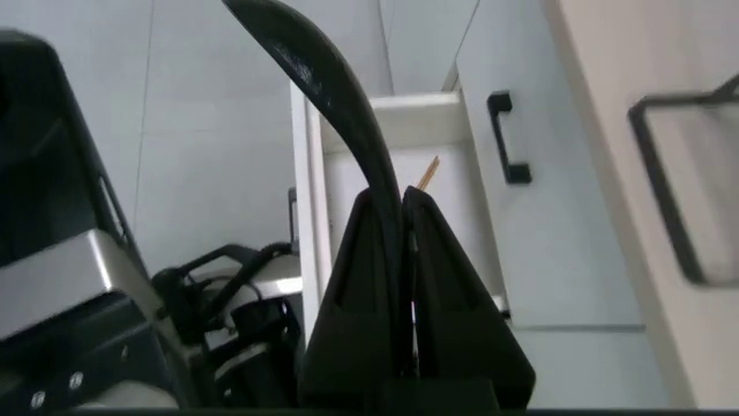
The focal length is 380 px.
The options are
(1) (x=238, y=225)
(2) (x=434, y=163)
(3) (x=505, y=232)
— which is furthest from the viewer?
(1) (x=238, y=225)

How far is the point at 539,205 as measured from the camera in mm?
369

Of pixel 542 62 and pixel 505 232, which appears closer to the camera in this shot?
pixel 542 62

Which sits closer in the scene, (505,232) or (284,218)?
(505,232)

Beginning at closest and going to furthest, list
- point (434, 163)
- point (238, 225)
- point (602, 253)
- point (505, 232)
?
point (602, 253)
point (505, 232)
point (434, 163)
point (238, 225)

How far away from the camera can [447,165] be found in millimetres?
644

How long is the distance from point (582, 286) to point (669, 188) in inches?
4.81

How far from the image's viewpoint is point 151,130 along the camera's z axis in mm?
1116

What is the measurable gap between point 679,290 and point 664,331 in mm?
24

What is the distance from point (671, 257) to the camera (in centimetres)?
21.0

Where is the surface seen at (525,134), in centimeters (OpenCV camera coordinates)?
(16.0, -7.5, 38.0)

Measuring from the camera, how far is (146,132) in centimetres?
111.7

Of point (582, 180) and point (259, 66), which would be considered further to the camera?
point (259, 66)

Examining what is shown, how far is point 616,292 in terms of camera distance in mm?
270

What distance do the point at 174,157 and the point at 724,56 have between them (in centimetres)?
115.2

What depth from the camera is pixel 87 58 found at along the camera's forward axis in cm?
120.3

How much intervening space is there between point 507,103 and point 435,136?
0.254 metres

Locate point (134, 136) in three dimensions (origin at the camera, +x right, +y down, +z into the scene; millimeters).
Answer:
(-695, -214, 1120)

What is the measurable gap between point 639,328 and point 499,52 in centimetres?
30.9

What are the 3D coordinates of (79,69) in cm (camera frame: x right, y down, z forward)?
(-92.8, -44.7, 120.4)

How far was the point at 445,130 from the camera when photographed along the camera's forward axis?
654mm

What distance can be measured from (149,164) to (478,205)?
949 millimetres

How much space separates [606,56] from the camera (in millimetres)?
241
